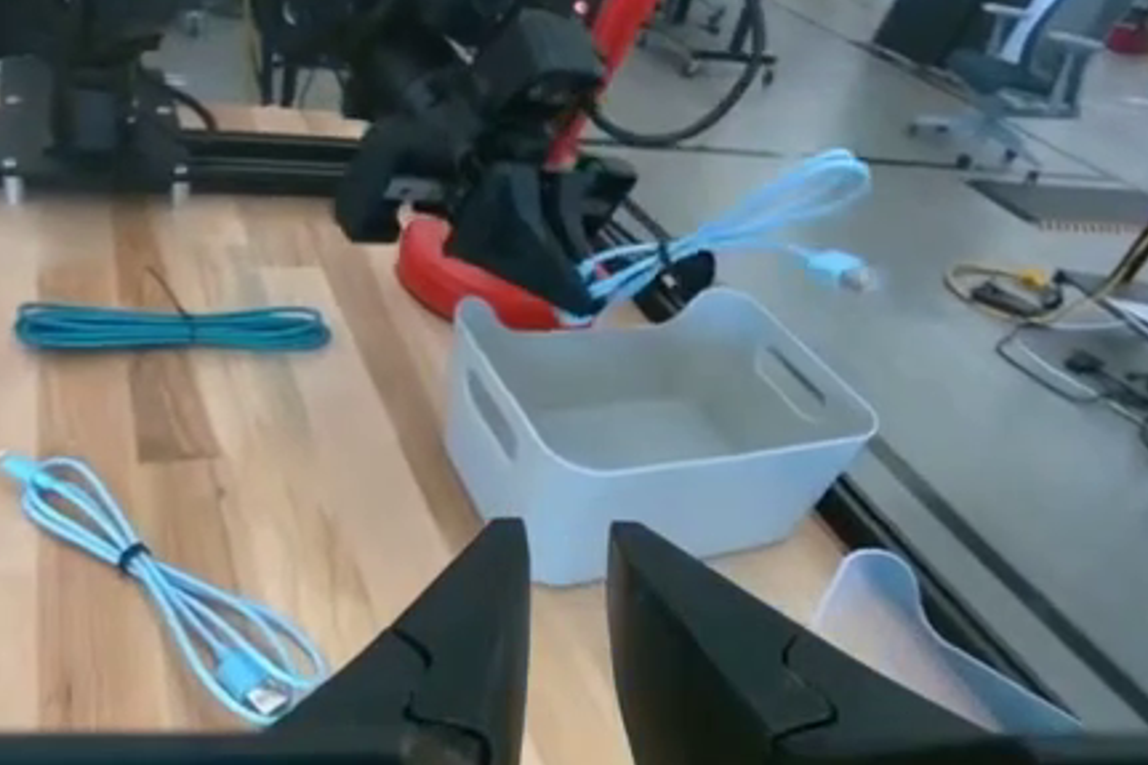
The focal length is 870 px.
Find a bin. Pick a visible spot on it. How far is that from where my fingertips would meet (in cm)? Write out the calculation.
Where the fingertips would meet: pixel (564, 554), depth: about 10.9 cm
Bin: pixel (659, 430), depth: about 52.5 cm
Ahead = object depth - fingertip depth = 52.5 - 10.9 = 41.6 cm
Right of the fingertips: about 9.8 cm
Down from the fingertips: about -0.4 cm
Total distance = sqrt(ahead^2 + right^2 + down^2) = sqrt(41.6^2 + 9.8^2 + (-0.4)^2) = 42.7 cm
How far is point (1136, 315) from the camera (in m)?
3.123
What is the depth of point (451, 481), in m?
0.455
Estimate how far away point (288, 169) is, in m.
0.685
